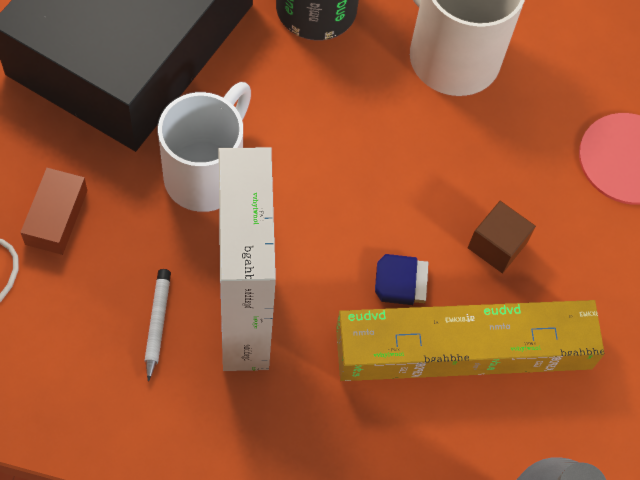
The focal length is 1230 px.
How much distance separates the camera from the pen @ <157, 321>?
A. 54.7cm
B. 96.9cm
B.
What is the depth value of the box @ <468, 340>?
A. 408.3cm
B. 154.4cm
C. 94.9cm
D. 251.1cm
C.
distance camera the block @ <501, 236>
A. 99.1cm
B. 212.2cm
A.
From the block @ <501, 236>, how far is the box @ <468, 340>?
A. 9.6cm
B. 13.7cm
A.
I want to know how far the pen @ <157, 321> is from pixel <630, 186>.
A. 26.8cm
B. 103.1cm
C. 65.8cm
D. 41.9cm
D.
